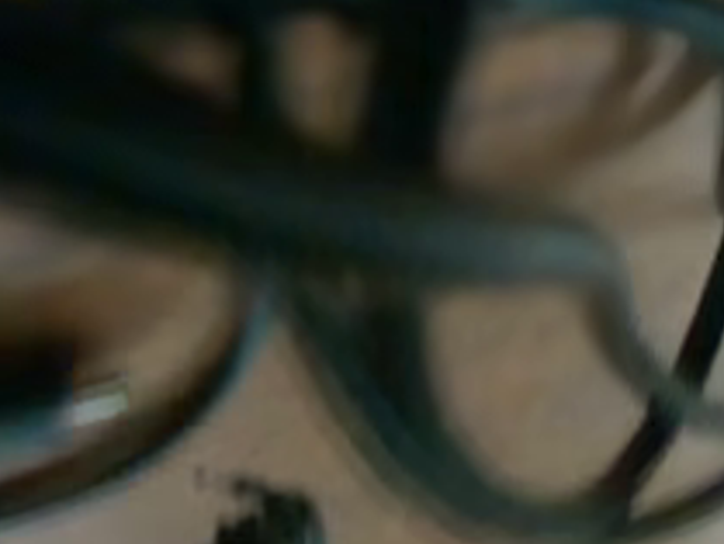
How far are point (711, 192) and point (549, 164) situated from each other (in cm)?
2.2

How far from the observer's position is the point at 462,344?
146mm

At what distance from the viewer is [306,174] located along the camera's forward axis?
13.1cm

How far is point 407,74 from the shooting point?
0.416ft

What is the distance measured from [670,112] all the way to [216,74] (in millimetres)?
53

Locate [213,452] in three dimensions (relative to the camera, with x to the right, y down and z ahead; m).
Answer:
(-0.017, 0.022, 0.151)

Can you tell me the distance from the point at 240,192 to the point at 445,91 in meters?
0.025

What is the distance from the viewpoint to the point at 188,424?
0.488 ft

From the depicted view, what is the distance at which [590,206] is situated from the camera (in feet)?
0.452

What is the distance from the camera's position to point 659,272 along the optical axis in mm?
143

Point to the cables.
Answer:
(559, 95)

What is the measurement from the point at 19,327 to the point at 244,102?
0.122ft

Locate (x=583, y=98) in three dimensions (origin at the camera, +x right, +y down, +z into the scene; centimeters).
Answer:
(2.6, -2.0, 13.0)

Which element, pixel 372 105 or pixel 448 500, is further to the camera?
pixel 448 500

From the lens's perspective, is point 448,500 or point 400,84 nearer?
point 400,84

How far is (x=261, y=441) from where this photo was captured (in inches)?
5.96

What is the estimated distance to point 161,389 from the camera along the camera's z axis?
5.75 inches
